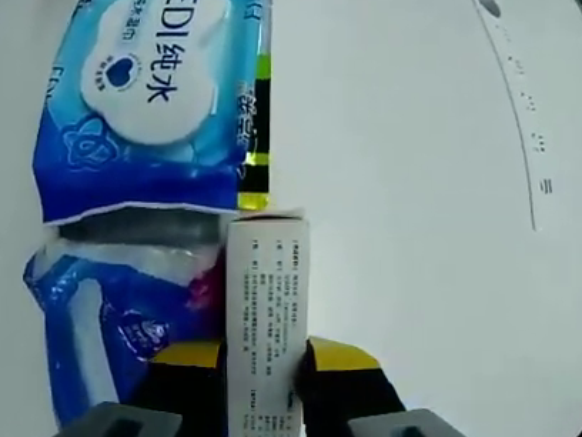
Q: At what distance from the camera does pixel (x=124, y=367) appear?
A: 8.9 centimeters
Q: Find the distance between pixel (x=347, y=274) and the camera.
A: 17.0 centimeters
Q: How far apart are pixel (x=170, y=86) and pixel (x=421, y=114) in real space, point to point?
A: 16.2 centimeters
